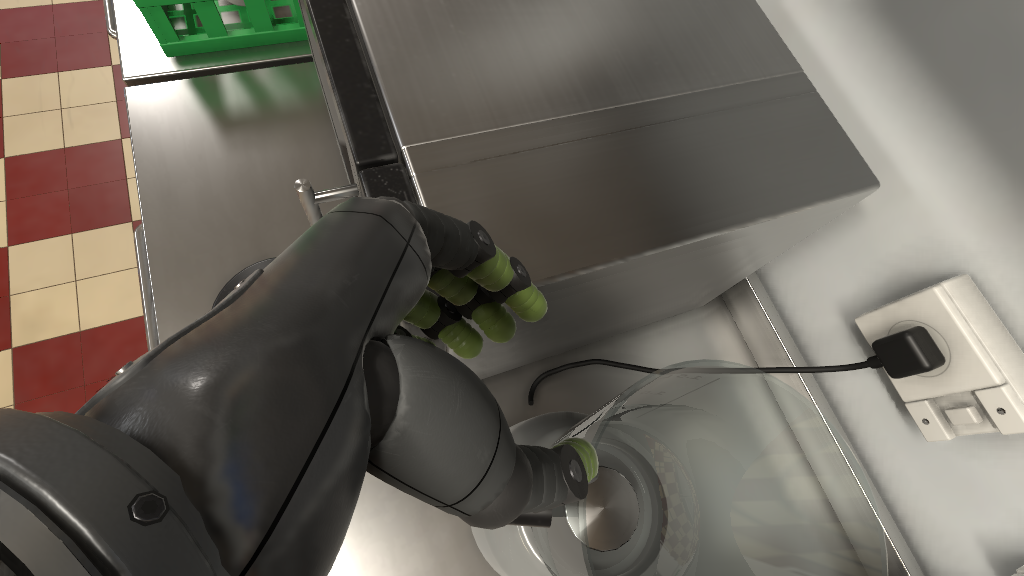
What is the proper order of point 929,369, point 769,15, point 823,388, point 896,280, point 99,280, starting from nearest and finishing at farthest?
point 929,369
point 896,280
point 769,15
point 823,388
point 99,280

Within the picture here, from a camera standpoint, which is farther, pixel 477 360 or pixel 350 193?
pixel 477 360

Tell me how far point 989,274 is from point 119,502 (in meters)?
0.543

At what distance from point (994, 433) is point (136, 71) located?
1.018 m

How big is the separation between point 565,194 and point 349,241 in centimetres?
24.5

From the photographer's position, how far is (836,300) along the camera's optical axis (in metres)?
0.530

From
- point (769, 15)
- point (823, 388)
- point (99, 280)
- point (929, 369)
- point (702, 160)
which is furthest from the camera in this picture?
point (99, 280)

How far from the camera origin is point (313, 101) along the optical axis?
0.681 metres

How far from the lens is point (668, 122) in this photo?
0.380 m

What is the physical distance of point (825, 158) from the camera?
0.392 metres

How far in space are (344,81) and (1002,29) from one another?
462mm

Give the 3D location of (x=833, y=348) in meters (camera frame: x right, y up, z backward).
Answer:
(0.356, -0.067, -0.550)

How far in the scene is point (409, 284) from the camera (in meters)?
0.120

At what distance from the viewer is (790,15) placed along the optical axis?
19.41 inches

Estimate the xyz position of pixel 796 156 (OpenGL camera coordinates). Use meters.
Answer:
(0.222, 0.103, -0.388)

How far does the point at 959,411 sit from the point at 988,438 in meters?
0.058

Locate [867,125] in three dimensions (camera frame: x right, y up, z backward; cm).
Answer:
(32.3, 14.8, -45.2)

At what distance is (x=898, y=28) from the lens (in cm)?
40.8

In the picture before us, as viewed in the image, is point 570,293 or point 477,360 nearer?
point 570,293

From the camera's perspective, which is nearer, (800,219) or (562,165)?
(562,165)

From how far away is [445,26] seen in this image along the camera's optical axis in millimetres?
380

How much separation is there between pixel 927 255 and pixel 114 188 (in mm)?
1936

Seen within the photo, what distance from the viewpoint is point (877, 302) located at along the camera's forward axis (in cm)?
48.8
